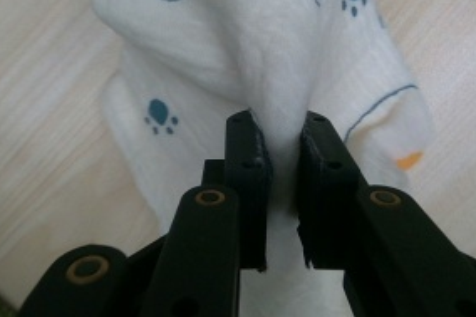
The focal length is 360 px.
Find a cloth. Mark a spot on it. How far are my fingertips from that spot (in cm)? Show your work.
Where the fingertips would meet: pixel (276, 138), depth: about 11.2 cm
Cloth: pixel (238, 47), depth: about 9.3 cm
Forward = object depth - fingertip depth = 9.3 - 11.2 = -1.9 cm
Right of the fingertips: about -1.1 cm
Down from the fingertips: about -2.4 cm
Straight-line distance = sqrt(forward^2 + right^2 + down^2) = sqrt((-1.9)^2 + (-1.1)^2 + (-2.4)^2) = 3.3 cm
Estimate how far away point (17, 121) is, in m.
0.163
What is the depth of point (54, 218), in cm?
16.8
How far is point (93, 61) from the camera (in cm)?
16.0
